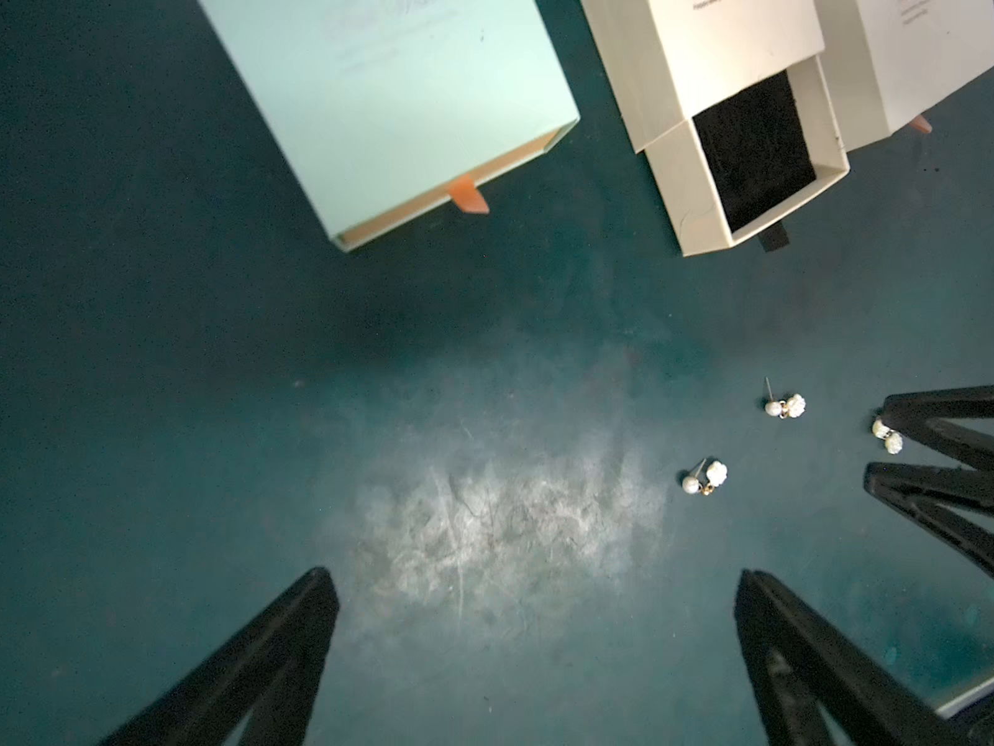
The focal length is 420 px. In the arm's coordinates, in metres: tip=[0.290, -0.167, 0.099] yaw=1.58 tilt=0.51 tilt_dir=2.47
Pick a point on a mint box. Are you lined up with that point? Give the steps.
Mint box: at (394, 110)
Spot straight below the gripper: (471, 473)
Error right in the image ≈ -0.028 m
Error up in the image ≈ 0.117 m
Image right, in the arm's axes = (cos(yaw), sin(yaw)) = (cos(1.58), sin(1.58)) = (-0.009, 1.000)
Image up, in the arm's axes = (-sin(yaw), cos(yaw)) = (-1.000, -0.009)
Move = error right × image right + error up × image up = -0.028 × (-0.009, 1.000) + 0.117 × (-1.000, -0.009) = (-0.117, -0.029) m
Goal = tip + move = (0.290, -0.167) + (-0.117, -0.029) = (0.173, -0.196) m
Length of the move = √((-0.117)² + (-0.029)²) = 0.121 m
Lined up (within 0.02 m)? 0.121 ≥ 0.02, so no
